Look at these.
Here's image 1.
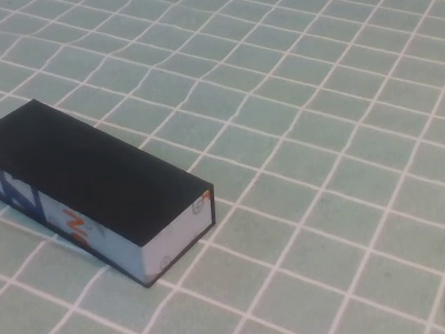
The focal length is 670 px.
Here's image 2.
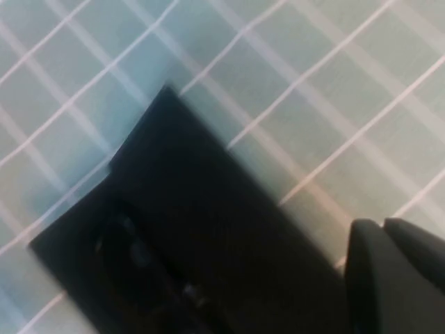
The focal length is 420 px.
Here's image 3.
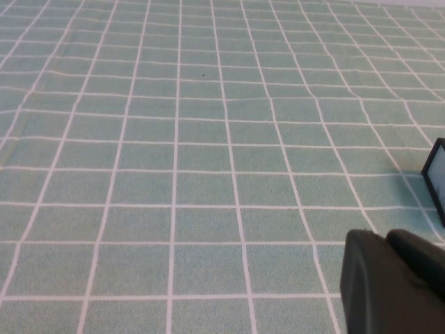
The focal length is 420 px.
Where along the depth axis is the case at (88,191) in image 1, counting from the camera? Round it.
Around 45 centimetres.
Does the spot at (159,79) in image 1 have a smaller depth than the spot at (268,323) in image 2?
No.
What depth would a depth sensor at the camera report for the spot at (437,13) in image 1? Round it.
Around 70 centimetres.
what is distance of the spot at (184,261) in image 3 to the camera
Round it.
Around 27 centimetres.
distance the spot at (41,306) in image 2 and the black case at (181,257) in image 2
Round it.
Around 13 centimetres.
